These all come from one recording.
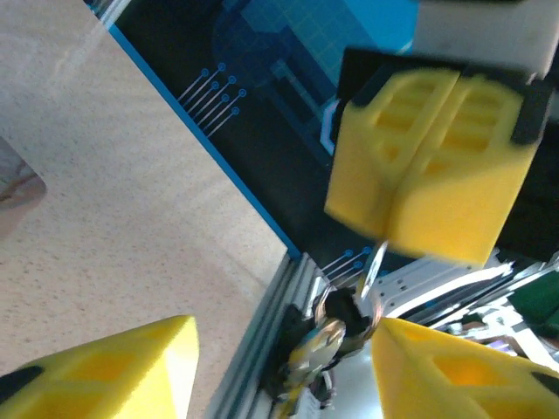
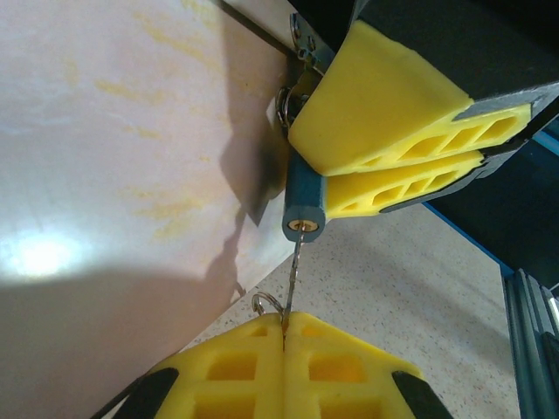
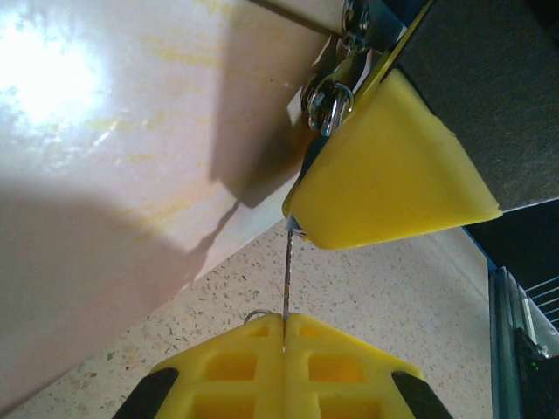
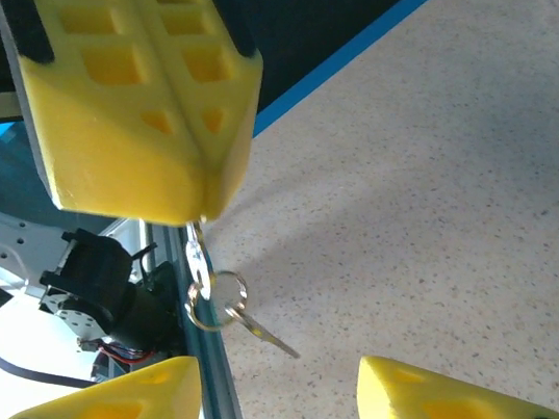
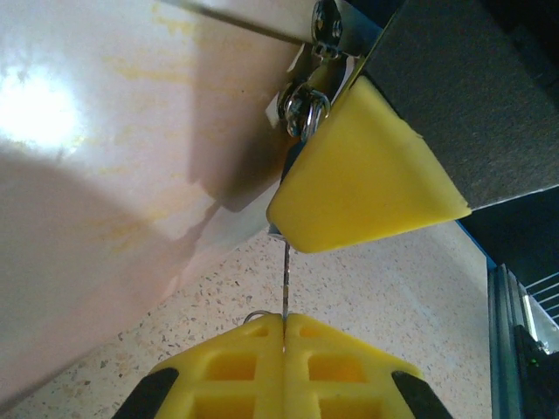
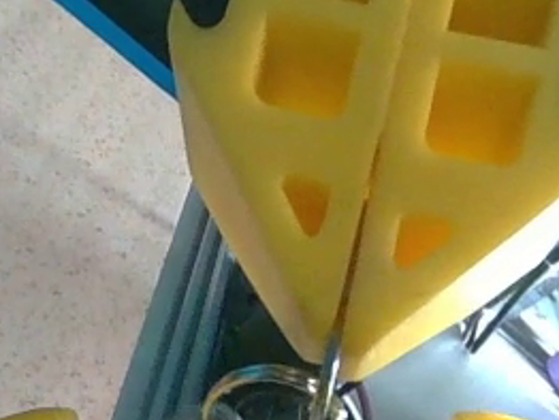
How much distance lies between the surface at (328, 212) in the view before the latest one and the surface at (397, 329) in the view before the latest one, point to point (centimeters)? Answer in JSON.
{"value_cm": 25.4}
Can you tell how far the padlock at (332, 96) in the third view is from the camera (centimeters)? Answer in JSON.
{"value_cm": 9.5}
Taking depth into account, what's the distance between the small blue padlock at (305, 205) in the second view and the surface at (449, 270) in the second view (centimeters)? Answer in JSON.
{"value_cm": 47.5}
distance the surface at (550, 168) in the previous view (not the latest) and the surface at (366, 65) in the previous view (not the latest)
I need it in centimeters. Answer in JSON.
{"value_cm": 4.3}
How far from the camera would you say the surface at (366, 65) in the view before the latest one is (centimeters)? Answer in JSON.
{"value_cm": 7.3}
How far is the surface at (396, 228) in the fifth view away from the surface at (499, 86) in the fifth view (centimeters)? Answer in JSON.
{"value_cm": 3.6}
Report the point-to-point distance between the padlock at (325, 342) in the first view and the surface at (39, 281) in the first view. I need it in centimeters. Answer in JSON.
{"value_cm": 34.8}
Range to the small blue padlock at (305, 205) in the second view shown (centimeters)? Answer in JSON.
{"value_cm": 8.1}
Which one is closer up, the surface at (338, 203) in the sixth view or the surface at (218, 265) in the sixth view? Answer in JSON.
{"value": "surface at (338, 203) in the sixth view"}
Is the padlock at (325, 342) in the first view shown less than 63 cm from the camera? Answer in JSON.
{"value": true}
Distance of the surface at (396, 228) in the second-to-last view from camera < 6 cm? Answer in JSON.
{"value": false}
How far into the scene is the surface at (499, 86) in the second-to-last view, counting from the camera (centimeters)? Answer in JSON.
{"value_cm": 6.8}
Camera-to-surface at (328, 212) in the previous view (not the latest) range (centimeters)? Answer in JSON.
{"value_cm": 8.5}
